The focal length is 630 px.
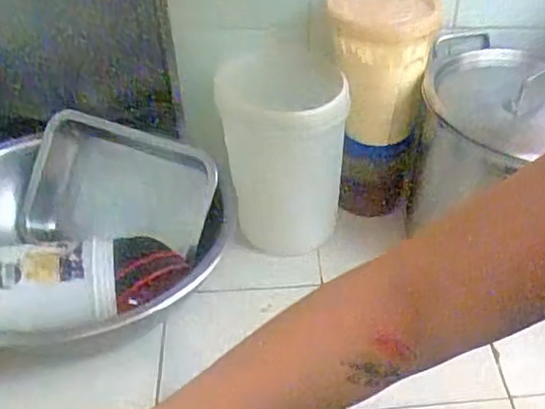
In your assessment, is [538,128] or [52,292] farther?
[538,128]

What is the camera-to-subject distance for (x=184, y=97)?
3.132ft

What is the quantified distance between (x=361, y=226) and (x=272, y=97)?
0.790 ft

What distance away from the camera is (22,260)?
2.270ft

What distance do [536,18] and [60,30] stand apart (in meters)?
0.649

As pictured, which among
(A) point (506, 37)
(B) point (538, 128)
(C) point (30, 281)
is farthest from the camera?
(A) point (506, 37)

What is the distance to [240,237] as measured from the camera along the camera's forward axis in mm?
878

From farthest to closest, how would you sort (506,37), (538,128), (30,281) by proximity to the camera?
(506,37), (538,128), (30,281)

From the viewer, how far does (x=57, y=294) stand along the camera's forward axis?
0.695 m

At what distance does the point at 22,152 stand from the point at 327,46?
440 mm

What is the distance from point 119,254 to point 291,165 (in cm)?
26.6

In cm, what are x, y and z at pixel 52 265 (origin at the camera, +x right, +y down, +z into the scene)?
(-22.5, 6.6, 69.2)

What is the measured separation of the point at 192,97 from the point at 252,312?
334mm

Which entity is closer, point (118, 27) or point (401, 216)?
point (118, 27)

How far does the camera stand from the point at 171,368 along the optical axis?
29.79 inches

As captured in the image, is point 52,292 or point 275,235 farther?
point 275,235

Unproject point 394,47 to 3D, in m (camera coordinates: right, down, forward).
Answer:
(0.148, -0.186, 0.762)

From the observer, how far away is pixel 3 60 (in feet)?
3.141

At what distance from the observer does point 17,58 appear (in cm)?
94.8

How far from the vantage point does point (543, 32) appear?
2.972 ft

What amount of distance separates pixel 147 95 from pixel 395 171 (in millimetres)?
379

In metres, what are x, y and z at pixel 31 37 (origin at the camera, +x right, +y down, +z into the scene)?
(-0.310, -0.214, 0.921)

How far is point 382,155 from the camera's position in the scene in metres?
0.873
